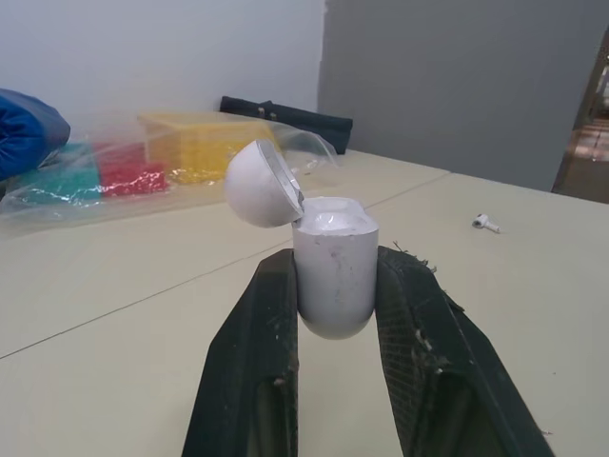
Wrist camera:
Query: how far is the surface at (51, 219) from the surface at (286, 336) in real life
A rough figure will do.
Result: 36 cm
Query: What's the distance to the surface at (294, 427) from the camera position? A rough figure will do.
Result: 6 cm
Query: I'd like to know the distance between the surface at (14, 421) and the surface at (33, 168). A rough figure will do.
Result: 32 cm
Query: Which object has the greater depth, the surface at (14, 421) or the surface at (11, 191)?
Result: the surface at (11, 191)
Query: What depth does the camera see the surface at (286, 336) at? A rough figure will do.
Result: 6 cm
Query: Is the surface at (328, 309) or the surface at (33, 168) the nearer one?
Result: the surface at (328, 309)
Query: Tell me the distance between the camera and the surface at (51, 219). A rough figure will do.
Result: 34 cm
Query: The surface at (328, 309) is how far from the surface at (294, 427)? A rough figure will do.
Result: 3 cm
